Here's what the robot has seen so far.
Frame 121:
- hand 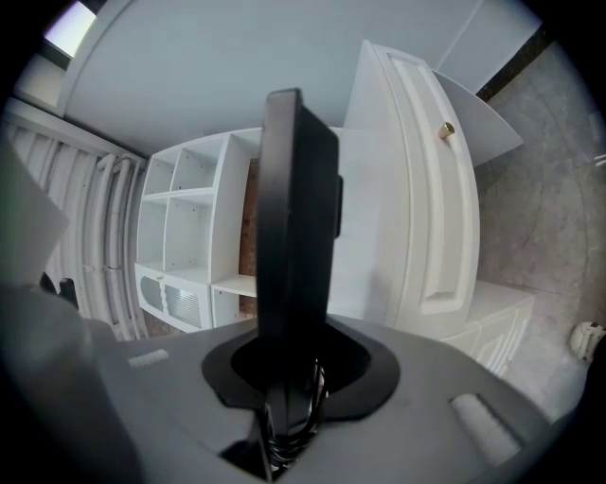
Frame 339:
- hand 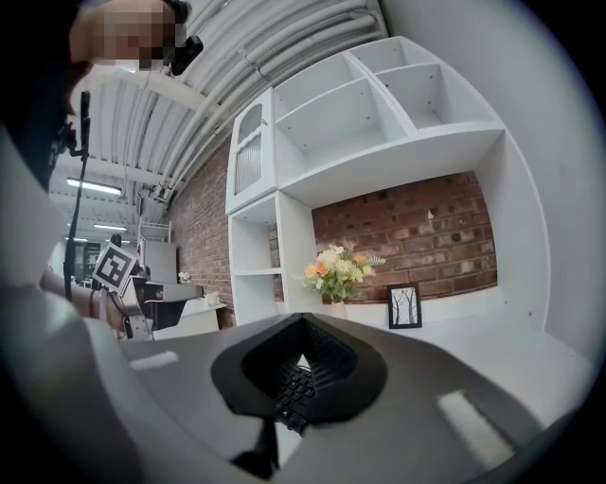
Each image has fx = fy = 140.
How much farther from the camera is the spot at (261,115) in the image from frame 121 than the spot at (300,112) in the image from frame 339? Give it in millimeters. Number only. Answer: 296
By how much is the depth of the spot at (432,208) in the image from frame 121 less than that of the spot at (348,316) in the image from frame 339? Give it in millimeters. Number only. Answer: 355
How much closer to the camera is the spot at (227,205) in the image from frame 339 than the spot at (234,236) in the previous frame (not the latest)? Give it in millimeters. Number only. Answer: 136
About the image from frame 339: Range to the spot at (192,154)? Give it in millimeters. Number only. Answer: 1448
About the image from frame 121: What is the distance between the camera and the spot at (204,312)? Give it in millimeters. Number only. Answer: 512
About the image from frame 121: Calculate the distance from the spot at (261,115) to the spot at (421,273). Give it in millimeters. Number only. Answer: 1109
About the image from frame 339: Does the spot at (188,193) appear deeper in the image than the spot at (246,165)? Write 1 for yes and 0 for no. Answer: 1
